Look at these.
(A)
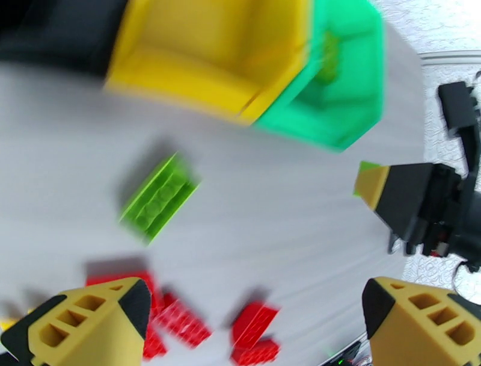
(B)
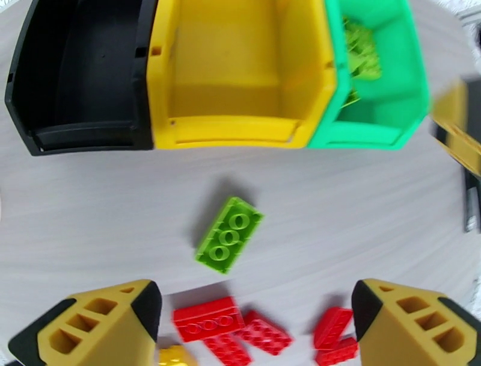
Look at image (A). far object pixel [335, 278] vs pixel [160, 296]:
pixel [335, 278]
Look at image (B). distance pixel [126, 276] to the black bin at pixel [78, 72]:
0.196 metres
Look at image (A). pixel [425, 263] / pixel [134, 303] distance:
0.767 metres
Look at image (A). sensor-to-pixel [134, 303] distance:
0.080 metres
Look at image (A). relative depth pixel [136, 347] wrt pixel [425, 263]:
-0.487 metres
